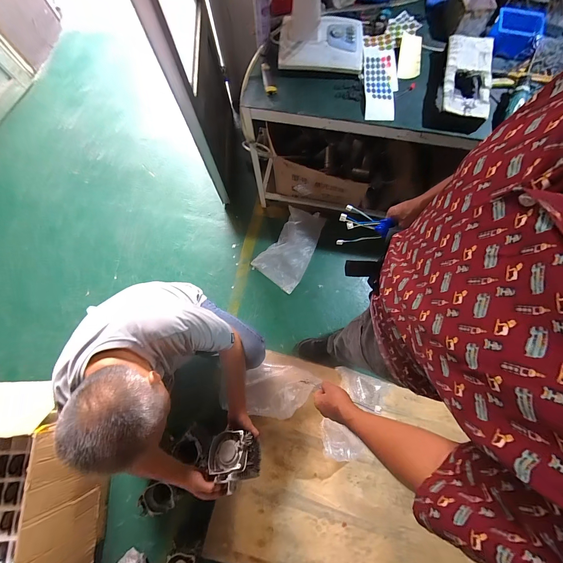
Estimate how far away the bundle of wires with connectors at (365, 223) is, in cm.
68.9
